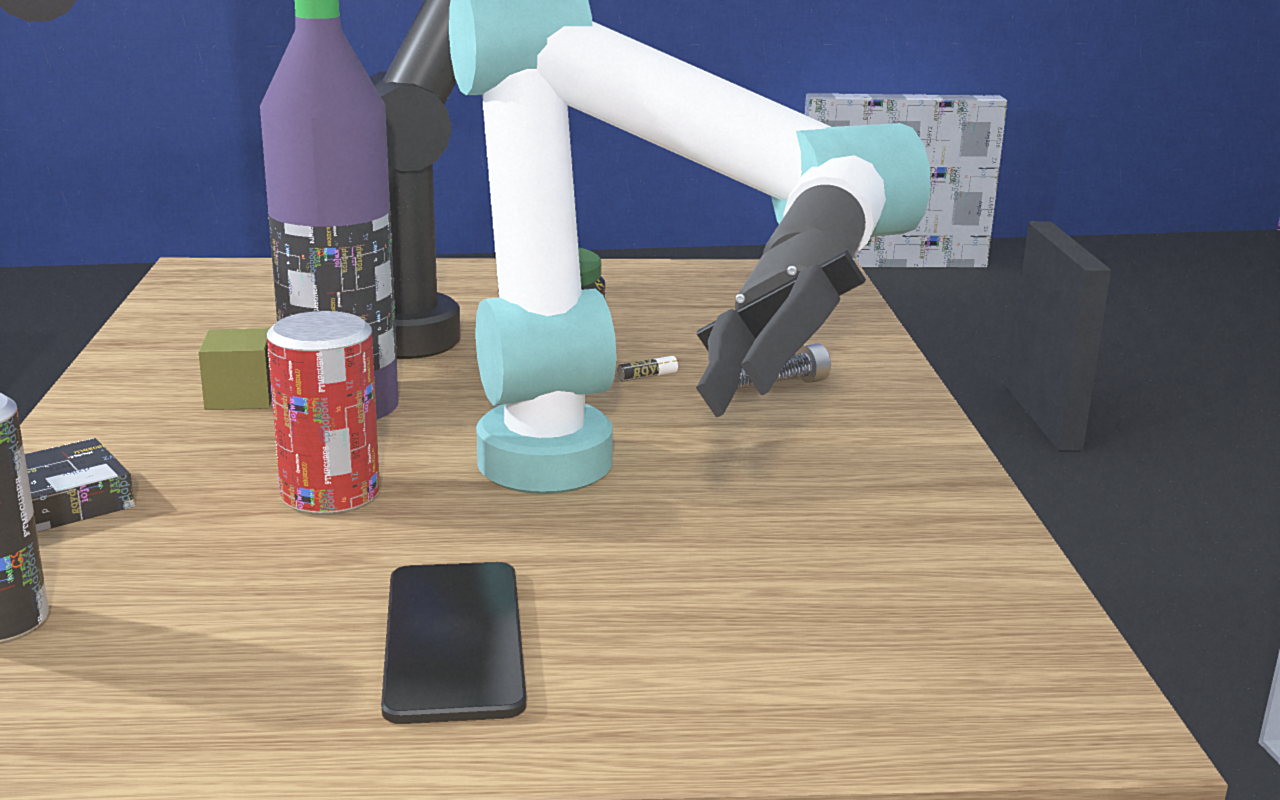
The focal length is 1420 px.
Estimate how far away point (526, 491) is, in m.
0.970
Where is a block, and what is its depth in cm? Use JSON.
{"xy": [235, 369], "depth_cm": 108.1}
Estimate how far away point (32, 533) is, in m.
0.781
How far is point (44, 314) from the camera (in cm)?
319.8
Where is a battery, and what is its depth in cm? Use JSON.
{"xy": [647, 368], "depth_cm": 116.7}
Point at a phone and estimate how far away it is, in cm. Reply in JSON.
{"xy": [453, 644], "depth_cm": 77.9}
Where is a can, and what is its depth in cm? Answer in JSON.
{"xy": [324, 411], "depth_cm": 90.3}
